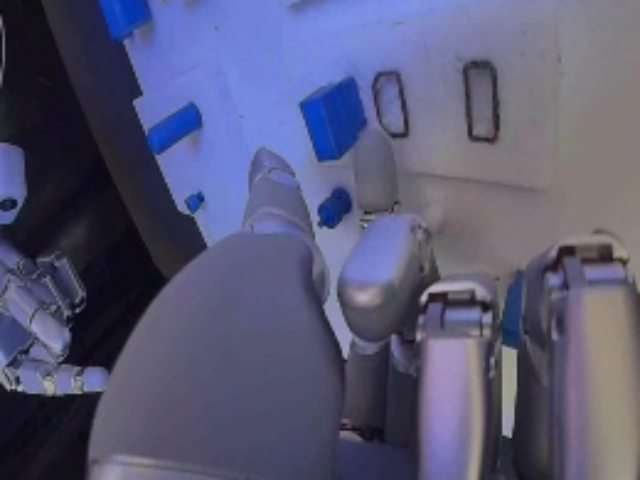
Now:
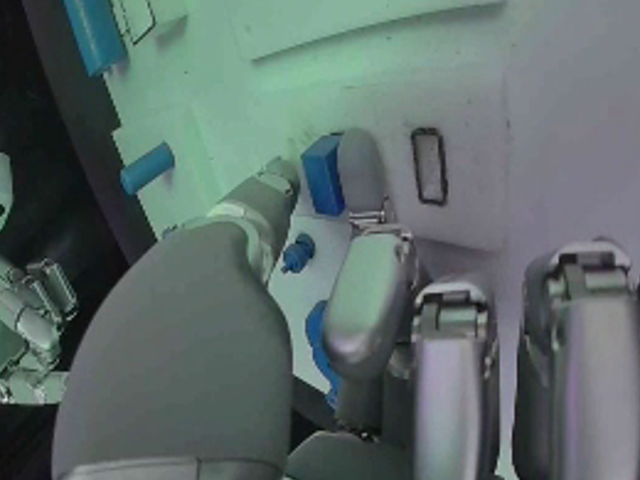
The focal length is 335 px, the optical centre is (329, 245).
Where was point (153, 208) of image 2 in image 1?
[175, 173]
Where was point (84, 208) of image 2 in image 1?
[99, 191]
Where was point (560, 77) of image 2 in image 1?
[607, 13]
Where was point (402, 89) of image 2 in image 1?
[454, 23]
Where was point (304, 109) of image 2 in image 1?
[348, 50]
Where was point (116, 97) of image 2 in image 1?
[137, 64]
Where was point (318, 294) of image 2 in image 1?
[346, 254]
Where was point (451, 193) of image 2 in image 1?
[502, 128]
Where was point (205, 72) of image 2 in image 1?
[238, 24]
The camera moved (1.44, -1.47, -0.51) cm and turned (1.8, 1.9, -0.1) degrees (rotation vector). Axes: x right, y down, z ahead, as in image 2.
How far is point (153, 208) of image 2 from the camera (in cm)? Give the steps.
In image 1: (175, 173)
Lens distortion: too large to triangulate
Estimated depth: about 29.1 cm
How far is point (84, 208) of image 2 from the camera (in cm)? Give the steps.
In image 1: (99, 191)
Lens distortion: too large to triangulate
Estimated depth: about 79.0 cm
